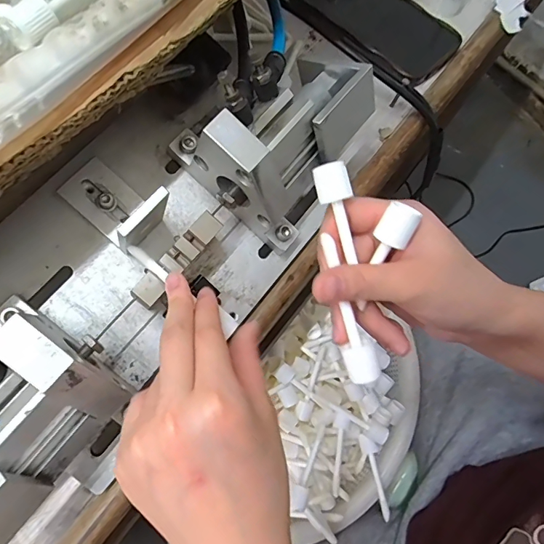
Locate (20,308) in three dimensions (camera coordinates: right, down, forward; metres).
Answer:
(-0.149, 0.021, 0.238)

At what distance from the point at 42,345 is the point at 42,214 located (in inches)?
4.15

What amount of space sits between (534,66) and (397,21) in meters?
1.179

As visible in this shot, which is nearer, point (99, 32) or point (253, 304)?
point (99, 32)

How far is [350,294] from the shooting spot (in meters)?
0.212

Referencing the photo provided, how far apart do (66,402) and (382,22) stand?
1.411 ft

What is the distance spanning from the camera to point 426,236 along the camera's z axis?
0.748 feet

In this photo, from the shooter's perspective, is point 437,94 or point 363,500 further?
point 363,500

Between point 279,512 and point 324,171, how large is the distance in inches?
6.65

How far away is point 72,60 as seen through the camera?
0.190 meters

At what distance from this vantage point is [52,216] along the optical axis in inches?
10.23

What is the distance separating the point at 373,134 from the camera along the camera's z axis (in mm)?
375

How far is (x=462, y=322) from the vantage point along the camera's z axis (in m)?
0.230

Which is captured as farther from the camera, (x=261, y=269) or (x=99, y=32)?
(x=261, y=269)

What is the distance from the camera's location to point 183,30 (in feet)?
0.731

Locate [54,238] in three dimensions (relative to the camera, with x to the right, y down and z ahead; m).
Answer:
(-0.141, -0.022, 0.260)

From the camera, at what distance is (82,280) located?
0.864ft

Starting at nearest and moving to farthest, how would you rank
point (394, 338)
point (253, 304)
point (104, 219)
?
point (394, 338)
point (104, 219)
point (253, 304)

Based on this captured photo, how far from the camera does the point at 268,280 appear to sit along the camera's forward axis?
302 millimetres

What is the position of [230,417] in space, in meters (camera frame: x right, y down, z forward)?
(-0.018, 0.062, 0.174)

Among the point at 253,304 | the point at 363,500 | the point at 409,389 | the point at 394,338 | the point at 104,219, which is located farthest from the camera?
the point at 409,389

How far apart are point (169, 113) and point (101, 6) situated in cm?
10.1
